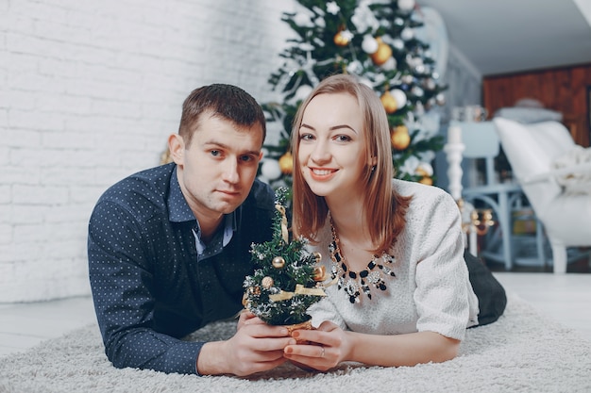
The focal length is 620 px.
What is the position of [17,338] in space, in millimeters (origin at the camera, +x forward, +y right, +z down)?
(2006, -903, 463)

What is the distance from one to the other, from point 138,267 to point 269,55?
9.12 feet

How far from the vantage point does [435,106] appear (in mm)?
4660

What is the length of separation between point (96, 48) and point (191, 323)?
183cm

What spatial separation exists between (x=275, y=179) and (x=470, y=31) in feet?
10.8

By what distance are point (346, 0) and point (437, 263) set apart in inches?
83.8

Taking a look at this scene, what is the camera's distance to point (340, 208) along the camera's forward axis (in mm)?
1499

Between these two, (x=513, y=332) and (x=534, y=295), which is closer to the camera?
(x=513, y=332)

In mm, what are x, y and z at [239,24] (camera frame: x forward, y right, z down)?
(3811, -347, -1060)

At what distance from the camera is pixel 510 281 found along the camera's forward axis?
11.6 feet

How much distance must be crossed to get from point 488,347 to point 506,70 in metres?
6.21

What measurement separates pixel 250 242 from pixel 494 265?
3.31 m

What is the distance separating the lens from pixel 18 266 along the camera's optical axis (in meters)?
2.81

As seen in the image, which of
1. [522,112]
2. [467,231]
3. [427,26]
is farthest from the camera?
[522,112]

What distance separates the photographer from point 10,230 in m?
2.78

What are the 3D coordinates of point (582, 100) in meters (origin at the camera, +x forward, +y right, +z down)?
(7.01, 3.26, -1.09)

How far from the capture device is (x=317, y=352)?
4.00ft

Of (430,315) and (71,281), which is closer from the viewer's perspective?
(430,315)

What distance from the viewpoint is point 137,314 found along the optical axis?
1.39 metres

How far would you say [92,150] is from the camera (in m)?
3.07

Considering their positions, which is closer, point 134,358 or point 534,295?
point 134,358

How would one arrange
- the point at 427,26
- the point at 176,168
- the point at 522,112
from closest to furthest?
the point at 176,168 < the point at 427,26 < the point at 522,112

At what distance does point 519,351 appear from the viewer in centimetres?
157
